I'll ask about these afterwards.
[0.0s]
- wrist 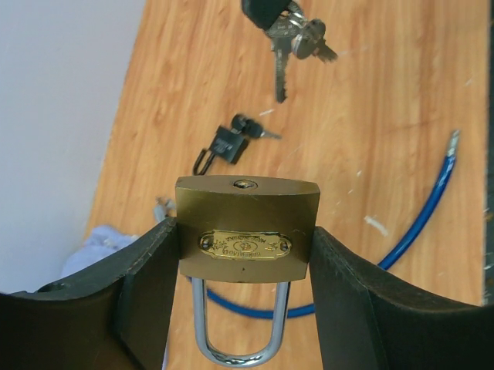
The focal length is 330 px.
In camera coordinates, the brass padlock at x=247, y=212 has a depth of 13 centimetres.
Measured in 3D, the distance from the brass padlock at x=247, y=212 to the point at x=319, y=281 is 4 centimetres.
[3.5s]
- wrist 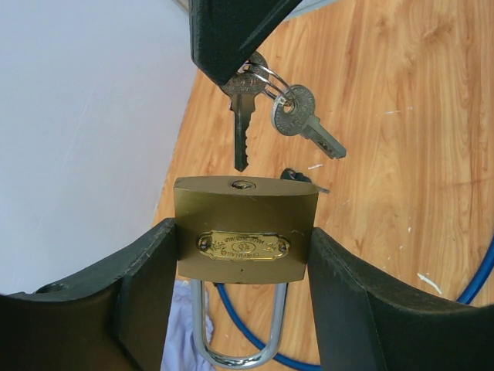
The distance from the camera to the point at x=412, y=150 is 48 centimetres.
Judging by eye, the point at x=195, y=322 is 16 centimetres from the camera.
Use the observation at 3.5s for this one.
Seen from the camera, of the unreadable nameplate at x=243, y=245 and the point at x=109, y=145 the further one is the point at x=109, y=145.
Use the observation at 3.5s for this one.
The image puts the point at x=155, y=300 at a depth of 10 centimetres.
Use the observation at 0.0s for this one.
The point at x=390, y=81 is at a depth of 45 centimetres.
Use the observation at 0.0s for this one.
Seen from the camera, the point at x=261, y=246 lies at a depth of 13 centimetres.
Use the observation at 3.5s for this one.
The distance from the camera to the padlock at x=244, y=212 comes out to 13 centimetres.
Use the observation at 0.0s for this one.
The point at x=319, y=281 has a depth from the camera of 12 centimetres.
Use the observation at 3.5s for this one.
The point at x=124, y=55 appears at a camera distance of 75 centimetres.
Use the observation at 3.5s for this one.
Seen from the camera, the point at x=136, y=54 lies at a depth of 78 centimetres.
